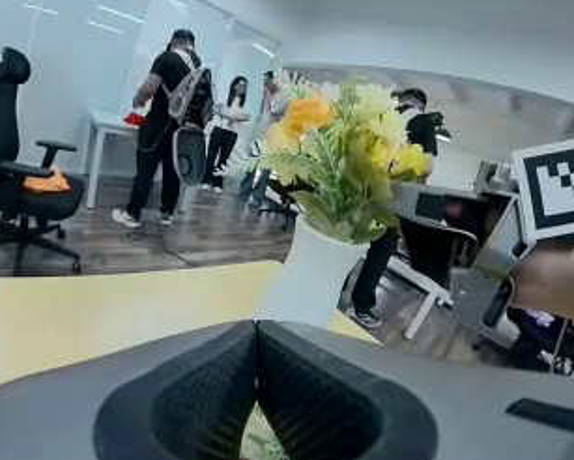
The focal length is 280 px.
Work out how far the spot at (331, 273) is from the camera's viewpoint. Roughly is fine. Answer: about 0.28 metres
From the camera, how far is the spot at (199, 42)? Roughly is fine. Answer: about 3.11 metres
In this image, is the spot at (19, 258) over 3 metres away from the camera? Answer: no
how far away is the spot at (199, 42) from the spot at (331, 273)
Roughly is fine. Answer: about 3.97 metres
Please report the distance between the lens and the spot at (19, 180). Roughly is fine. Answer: about 0.94 metres
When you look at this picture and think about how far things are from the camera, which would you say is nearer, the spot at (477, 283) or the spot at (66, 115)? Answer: the spot at (477, 283)
